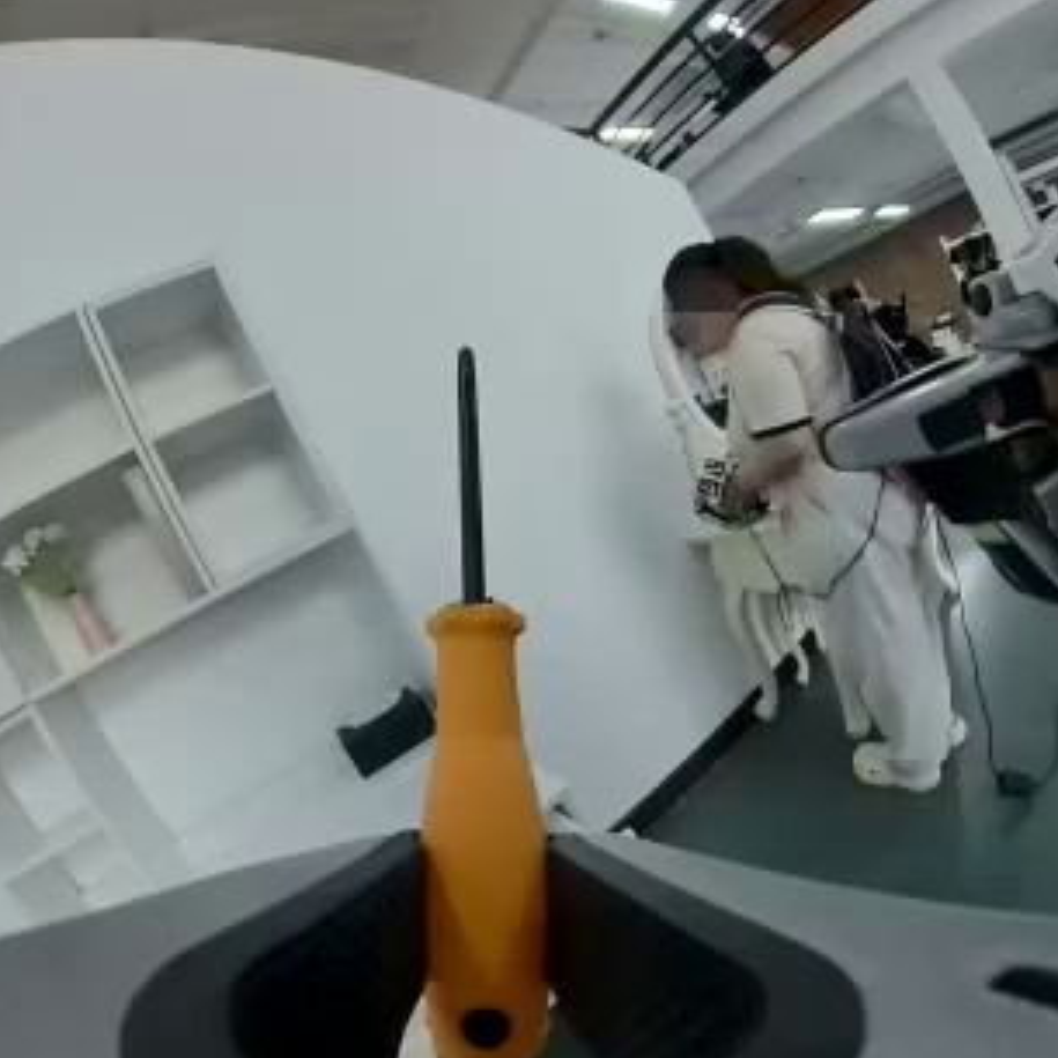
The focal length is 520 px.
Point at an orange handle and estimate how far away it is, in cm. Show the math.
Position in the image: (483, 813)
Endpoints: (424, 842), (542, 839)
Size in the image = √((542 − 424)² + (842 − 839)²) = 118 px
Physical size ≈ 2.4 cm
Depth = focal length × physical size / size in the image = 520 × 2.4 / 118 = 10.6 cm
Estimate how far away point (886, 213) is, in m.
4.20
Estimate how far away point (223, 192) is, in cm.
112.9
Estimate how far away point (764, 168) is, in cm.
332.7
